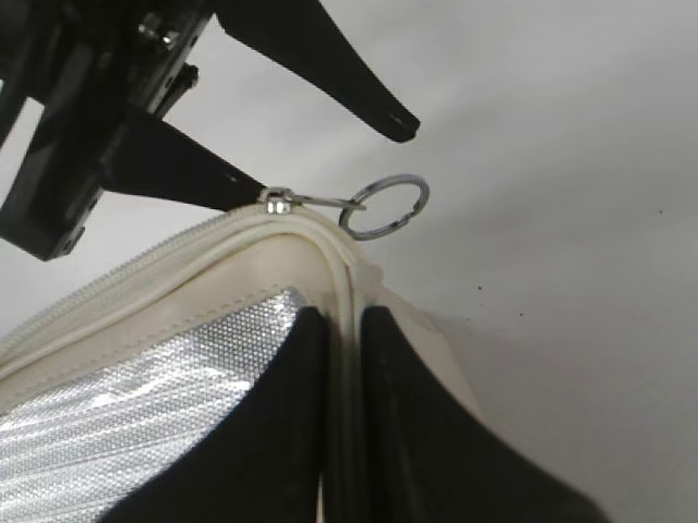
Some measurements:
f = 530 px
Input: How far laterally do the gripper fingers have to travel to be aligned with the bag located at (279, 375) in cm? Use signs: + is right.
Output: -1.1
